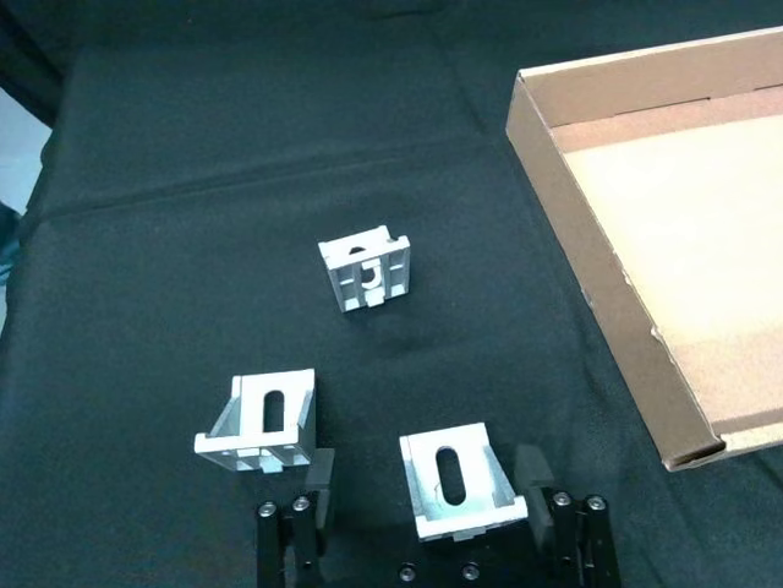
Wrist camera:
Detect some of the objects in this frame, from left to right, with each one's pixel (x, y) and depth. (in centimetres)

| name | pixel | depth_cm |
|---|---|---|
| silver metal bracket | [267, 423] | 20.1 |
| silver metal bracket | [371, 267] | 20.1 |
| silver metal bracket | [491, 501] | 17.4 |
| brown cardboard box | [657, 173] | 26.7 |

